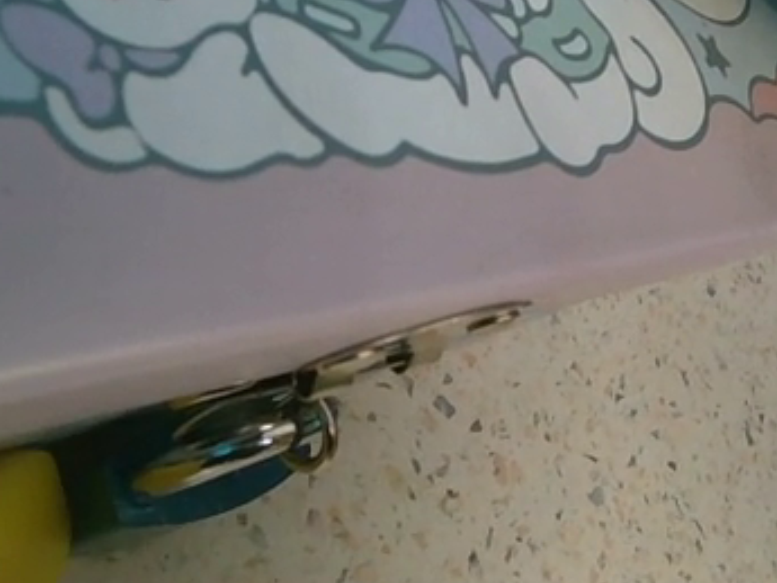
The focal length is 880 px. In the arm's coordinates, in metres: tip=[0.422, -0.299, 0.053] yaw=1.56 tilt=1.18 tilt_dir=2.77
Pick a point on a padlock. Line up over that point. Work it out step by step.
Padlock: at (219, 451)
Where the gripper would land: (236, 549)
Error right in the picture ≈ -0.022 m
Error up in the picture ≈ 0.003 m
Picture right, in the arm's axes = (cos(yaw), sin(yaw)) = (cos(1.56), sin(1.56)) = (0.011, 1.000)
Picture up, in the arm's axes = (-sin(yaw), cos(yaw)) = (-1.000, 0.011)
Move = error right · picture right + error up · picture up = -0.022 · (0.011, 1.000) + 0.003 · (-1.000, 0.011) = (-0.003, -0.022) m
New position = tip + move = (0.422, -0.299) + (-0.003, -0.022) = (0.419, -0.321) m
Distance to move = √((-0.003)² + (-0.022)²) = 0.022 m
Lined up before the move (within 0.02 m)? 0.022 ≥ 0.02, so no
